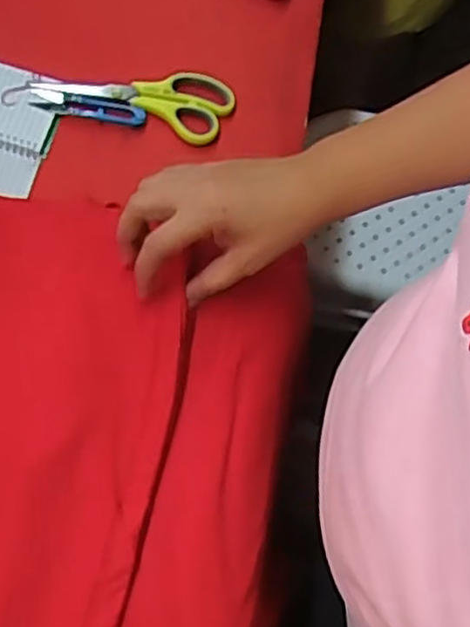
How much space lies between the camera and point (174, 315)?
0.52m

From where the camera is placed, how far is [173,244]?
19.24 inches

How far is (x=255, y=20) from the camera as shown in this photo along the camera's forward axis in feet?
2.39

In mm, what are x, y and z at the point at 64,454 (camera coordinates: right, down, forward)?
(-127, 105, 480)

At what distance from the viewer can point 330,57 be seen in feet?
3.94

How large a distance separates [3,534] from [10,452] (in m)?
0.06

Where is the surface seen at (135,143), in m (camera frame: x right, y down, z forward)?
(-0.093, -0.154, 0.629)

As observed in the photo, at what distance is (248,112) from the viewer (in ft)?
2.38

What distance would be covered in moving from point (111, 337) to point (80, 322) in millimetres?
28

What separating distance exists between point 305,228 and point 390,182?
64 mm

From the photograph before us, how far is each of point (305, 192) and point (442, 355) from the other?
0.22 m

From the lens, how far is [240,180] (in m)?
0.49

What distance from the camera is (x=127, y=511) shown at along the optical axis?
470 millimetres

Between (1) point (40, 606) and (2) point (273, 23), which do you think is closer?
(1) point (40, 606)

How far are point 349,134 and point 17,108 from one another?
1.002 ft

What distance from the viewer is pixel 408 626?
0.957ft

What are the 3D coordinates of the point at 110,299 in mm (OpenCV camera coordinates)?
(-100, -10, 532)

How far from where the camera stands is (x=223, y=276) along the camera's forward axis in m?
0.51

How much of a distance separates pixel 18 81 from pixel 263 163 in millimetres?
264
